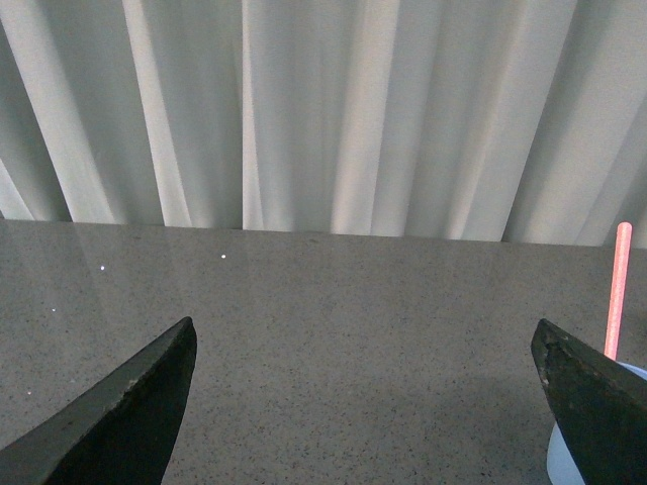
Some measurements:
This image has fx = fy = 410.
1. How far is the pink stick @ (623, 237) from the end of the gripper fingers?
28.8 cm
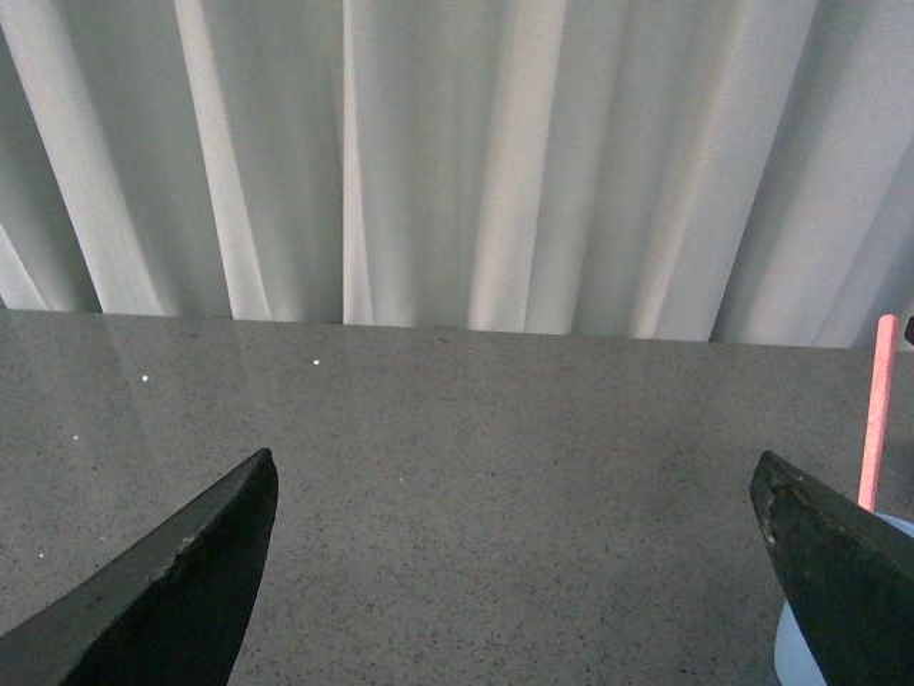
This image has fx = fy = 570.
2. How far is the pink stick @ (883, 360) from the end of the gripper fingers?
35.2 cm
